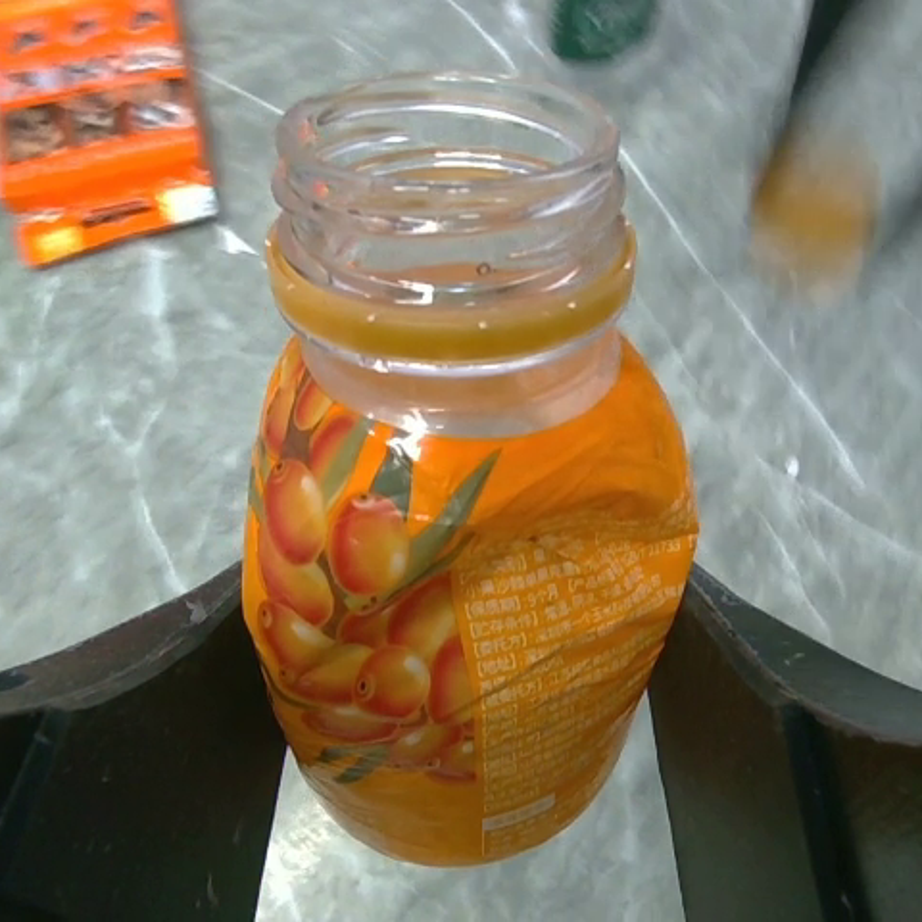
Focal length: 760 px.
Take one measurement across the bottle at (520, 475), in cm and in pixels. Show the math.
True size ~ 5.6 cm
Endpoints: (253, 455), (691, 489)
Size in pixels = sqrt((691 - 253)**2 + (489 - 455)**2) = 439 px
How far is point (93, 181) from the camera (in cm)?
37.3
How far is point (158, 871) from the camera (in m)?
0.082
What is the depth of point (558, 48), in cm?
39.3
